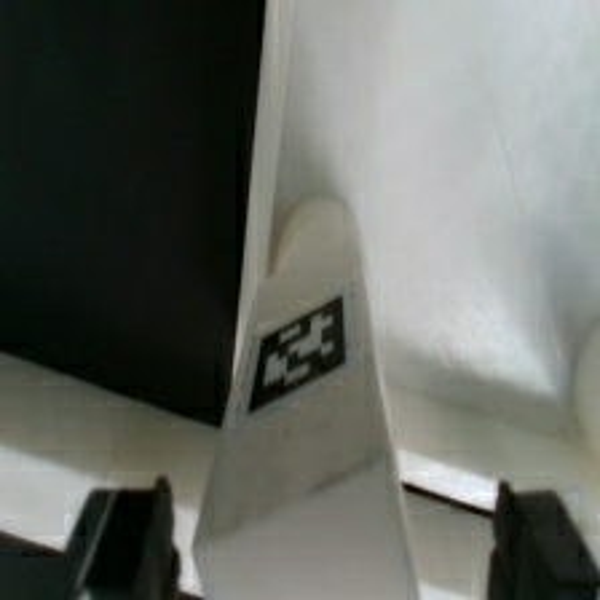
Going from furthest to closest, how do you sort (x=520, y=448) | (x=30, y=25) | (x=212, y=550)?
(x=520, y=448), (x=30, y=25), (x=212, y=550)

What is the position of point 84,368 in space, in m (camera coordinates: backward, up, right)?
(-0.163, -0.016, -0.084)

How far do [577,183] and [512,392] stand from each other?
0.047 meters

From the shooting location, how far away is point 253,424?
80mm

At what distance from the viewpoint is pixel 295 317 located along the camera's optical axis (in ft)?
0.331

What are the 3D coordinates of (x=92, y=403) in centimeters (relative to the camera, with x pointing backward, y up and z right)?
(-16.0, -2.3, -8.0)

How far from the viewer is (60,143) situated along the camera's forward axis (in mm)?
145

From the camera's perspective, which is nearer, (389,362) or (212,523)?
(212,523)

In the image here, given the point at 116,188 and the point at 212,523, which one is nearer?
the point at 212,523

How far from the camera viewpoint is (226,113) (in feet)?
0.467

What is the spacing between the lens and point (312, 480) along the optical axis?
64 millimetres

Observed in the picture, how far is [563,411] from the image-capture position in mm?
163

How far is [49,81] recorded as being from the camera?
0.141 m

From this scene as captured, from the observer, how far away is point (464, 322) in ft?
0.511

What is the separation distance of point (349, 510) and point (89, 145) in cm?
12.4

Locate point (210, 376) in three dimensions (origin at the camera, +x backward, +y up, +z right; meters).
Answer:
(-0.164, -0.018, -0.036)

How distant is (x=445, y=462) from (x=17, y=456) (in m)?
0.143

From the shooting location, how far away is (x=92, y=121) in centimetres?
14.3

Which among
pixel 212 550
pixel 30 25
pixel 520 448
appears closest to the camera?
pixel 212 550

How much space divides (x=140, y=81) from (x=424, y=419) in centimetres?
11.8

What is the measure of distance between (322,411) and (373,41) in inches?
3.39

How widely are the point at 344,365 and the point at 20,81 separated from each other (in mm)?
128

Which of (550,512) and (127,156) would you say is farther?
(127,156)
